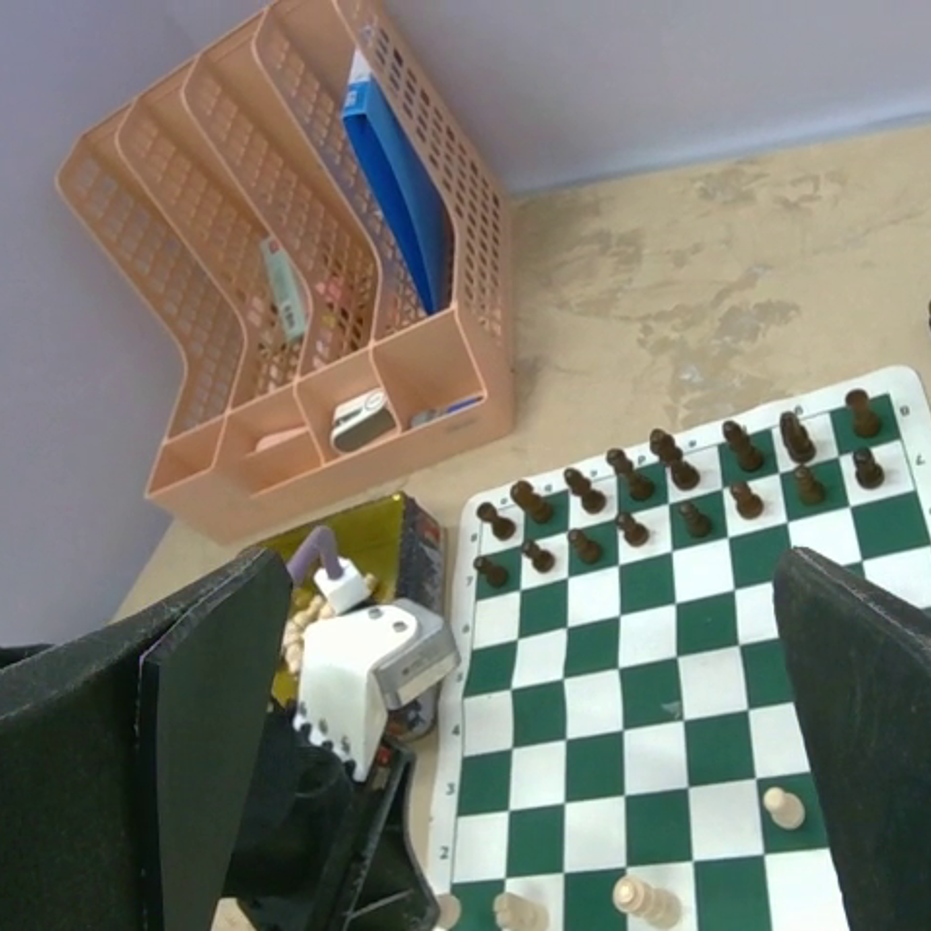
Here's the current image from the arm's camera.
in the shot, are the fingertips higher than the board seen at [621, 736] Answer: yes
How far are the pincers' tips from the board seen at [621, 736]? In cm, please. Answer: 36.1 cm
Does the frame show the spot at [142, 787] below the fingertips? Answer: yes
